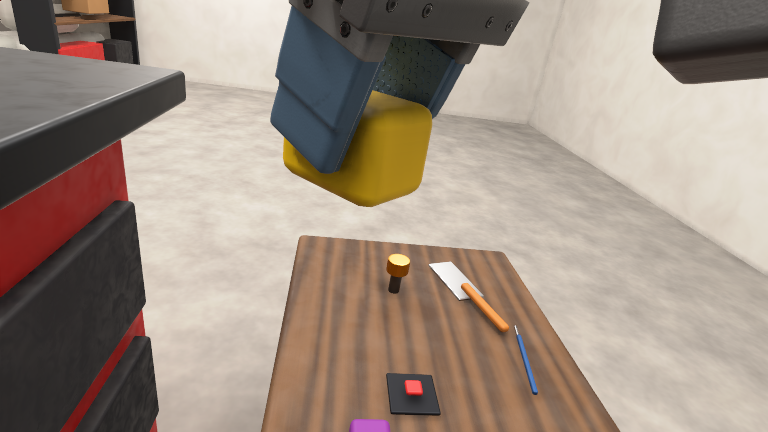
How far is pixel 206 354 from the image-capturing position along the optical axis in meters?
1.742

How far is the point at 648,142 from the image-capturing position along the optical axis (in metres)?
4.490

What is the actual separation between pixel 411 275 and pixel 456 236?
2200mm

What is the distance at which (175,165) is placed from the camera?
347.4 cm

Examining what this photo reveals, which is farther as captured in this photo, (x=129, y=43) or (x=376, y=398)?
(x=129, y=43)

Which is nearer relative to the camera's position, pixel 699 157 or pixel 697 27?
pixel 697 27

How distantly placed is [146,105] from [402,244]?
0.586 metres

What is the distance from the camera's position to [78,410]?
670 millimetres

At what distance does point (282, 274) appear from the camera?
2320mm

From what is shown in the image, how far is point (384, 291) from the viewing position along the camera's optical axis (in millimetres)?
822

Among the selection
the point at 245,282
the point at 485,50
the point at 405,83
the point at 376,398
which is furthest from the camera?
the point at 485,50

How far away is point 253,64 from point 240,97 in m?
0.782

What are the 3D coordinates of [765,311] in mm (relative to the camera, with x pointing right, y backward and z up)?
(2421, -2703, -606)

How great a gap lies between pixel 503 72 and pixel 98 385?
7071mm

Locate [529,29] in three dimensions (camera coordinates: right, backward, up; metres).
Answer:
(2.252, -6.593, 2.887)

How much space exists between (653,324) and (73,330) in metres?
2.692

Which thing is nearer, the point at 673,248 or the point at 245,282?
the point at 245,282

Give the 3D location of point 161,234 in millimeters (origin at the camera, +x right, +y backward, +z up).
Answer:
(-1311, -2509, -109)

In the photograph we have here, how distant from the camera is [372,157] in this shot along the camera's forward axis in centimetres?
16.8

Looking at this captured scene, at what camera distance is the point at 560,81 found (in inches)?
250.90

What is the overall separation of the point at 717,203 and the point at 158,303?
4261 millimetres

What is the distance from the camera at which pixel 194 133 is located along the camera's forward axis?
4285mm

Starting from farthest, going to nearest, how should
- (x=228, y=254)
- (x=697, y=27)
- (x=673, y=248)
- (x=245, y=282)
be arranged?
(x=673, y=248) > (x=228, y=254) > (x=245, y=282) > (x=697, y=27)
